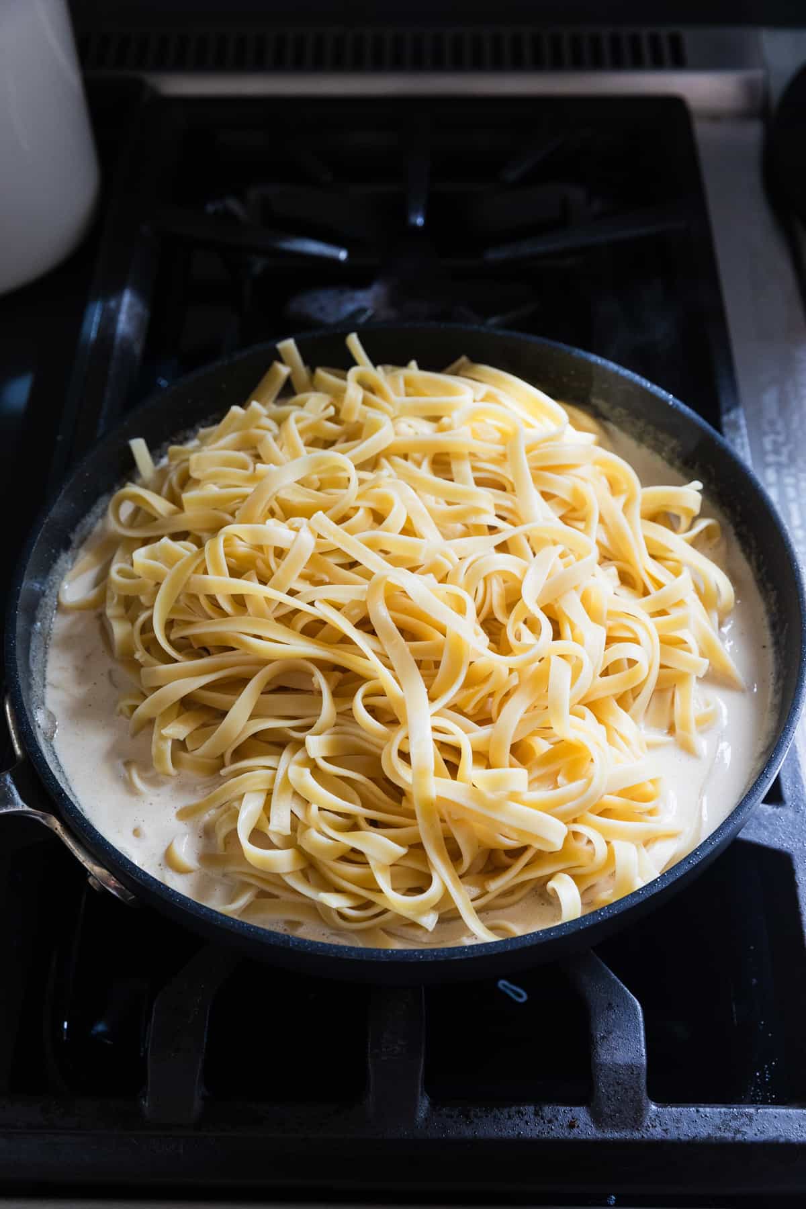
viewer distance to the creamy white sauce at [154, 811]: 0.675m
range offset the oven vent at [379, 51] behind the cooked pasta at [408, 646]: 0.266m
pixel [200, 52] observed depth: 0.958m
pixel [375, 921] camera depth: 0.646m
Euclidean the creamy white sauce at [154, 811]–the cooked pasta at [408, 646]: 0.115m
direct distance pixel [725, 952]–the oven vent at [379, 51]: 0.520m
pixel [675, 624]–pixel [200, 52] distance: 0.450m
